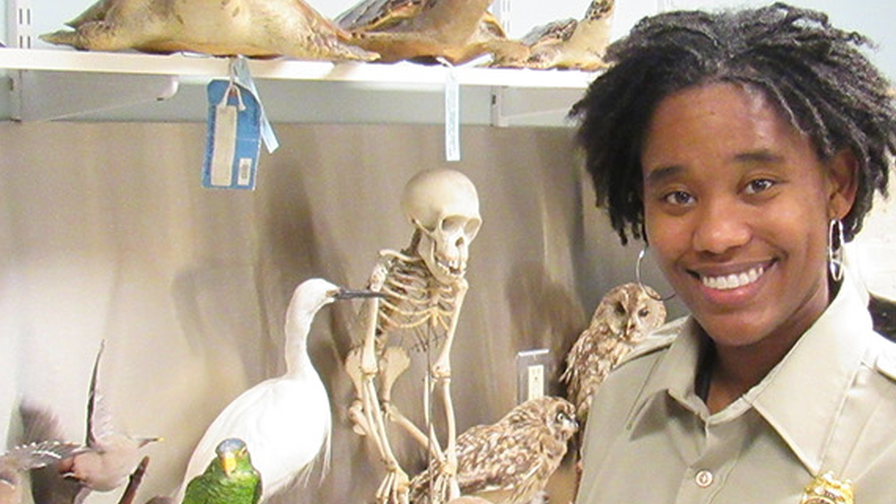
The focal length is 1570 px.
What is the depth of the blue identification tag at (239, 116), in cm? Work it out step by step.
Opposite edges: (245, 58), (237, 190)
Real size ~ 16.6 cm
Size in the image = sqrt((245 - 237)**2 + (190 - 58)**2) = 132 px
Distance = focal length * real size / size in the image = 1570 * 16.6 / 132 = 197.4 cm
